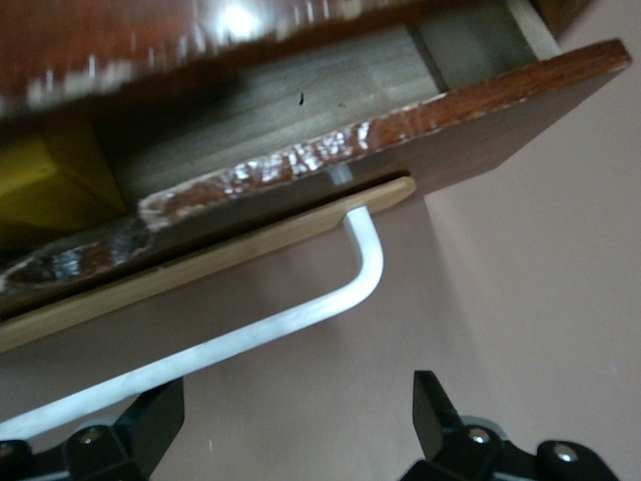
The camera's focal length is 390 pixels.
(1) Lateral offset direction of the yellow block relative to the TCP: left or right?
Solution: Left
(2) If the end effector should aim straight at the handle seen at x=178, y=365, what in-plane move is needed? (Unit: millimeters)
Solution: 35 millimeters to the left, then 28 millimeters up
